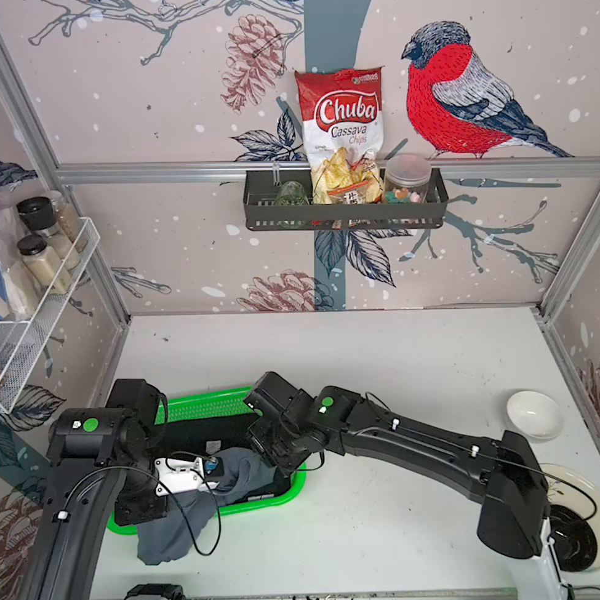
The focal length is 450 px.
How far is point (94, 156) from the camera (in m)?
0.939
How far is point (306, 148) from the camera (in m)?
0.827
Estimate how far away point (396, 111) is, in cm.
89.6
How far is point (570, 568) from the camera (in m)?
0.770
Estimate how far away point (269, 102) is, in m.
0.880
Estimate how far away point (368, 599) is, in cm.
80.4
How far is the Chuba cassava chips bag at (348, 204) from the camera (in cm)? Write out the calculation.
Real span ≈ 14.3 cm
Edge pixels: (314, 205), (383, 204)
Span in the image = √((383 − 314)² + (205 − 204)²) = 69 px
Depth = focal length × real span / span in the image = 450 × 14.3 / 69 = 93.3 cm
